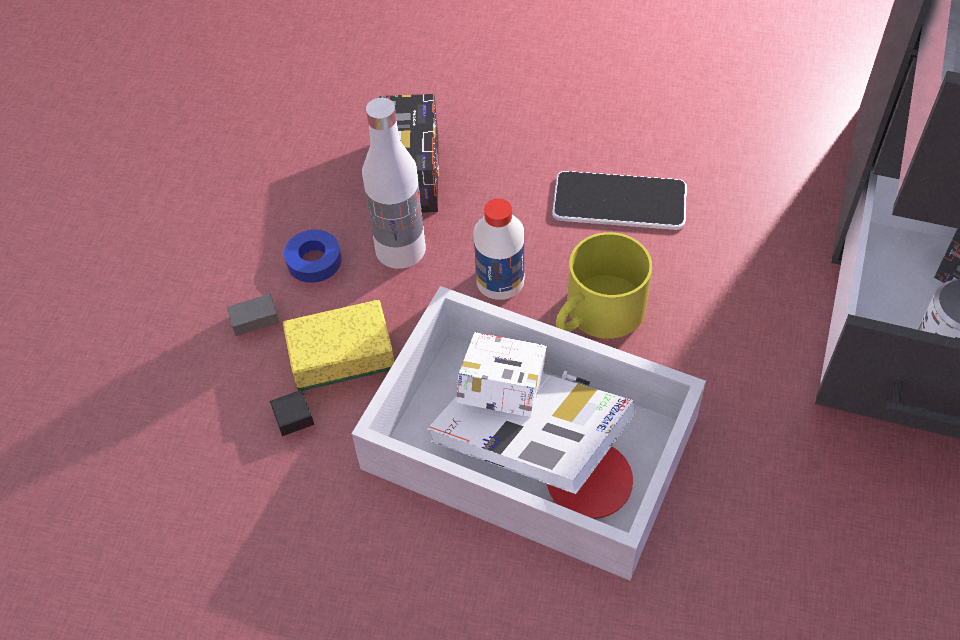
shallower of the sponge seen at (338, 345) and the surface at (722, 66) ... The sponge seen at (338, 345)
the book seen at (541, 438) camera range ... 113 centimetres
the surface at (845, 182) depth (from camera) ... 140 centimetres
